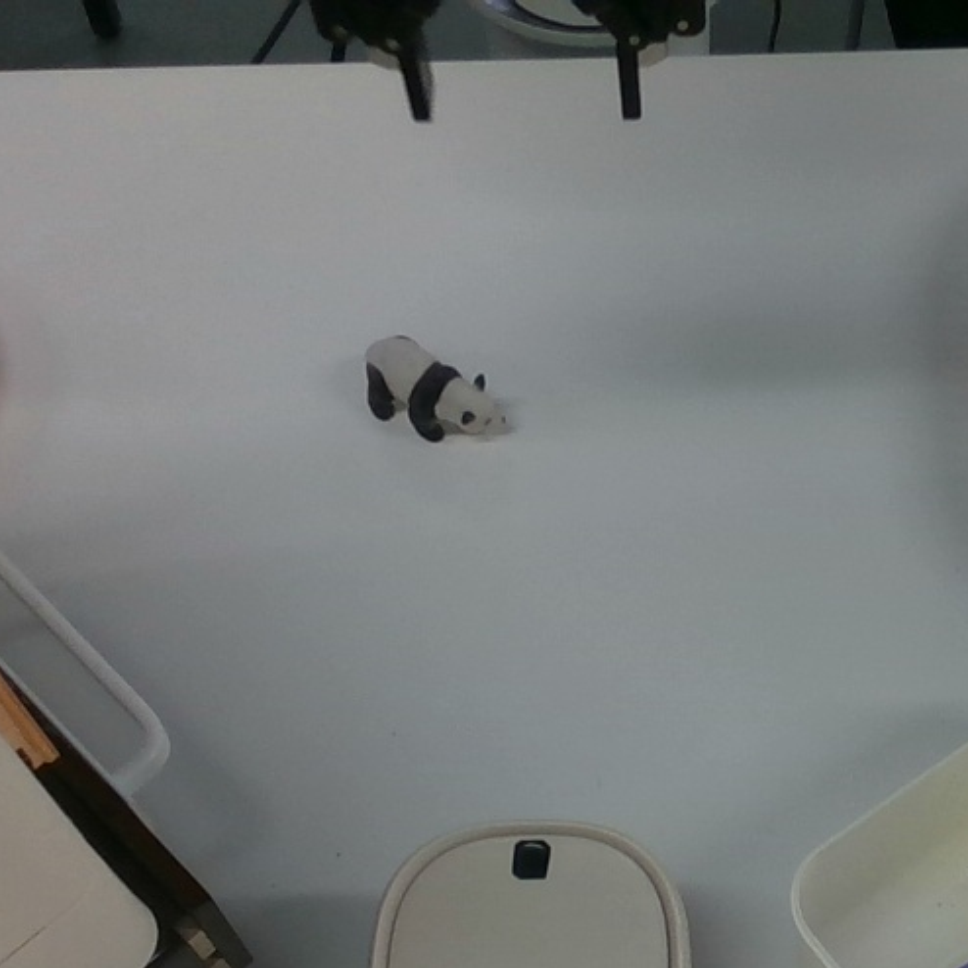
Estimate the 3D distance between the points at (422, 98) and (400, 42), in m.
0.03
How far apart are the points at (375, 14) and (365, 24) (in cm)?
0.6
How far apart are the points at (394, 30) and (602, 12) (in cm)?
7.8
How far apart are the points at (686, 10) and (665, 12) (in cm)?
0.8
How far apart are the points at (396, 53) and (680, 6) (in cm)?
10.9
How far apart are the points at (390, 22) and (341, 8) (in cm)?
1.8
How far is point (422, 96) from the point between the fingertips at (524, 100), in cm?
4.0
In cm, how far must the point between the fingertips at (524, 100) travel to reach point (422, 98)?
4.0
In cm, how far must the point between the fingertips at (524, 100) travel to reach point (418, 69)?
4.3
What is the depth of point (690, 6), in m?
0.63
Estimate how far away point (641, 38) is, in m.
0.64
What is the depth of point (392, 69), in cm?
66.3
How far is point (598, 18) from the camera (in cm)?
63.4
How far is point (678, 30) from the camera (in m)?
0.64
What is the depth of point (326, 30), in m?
0.64
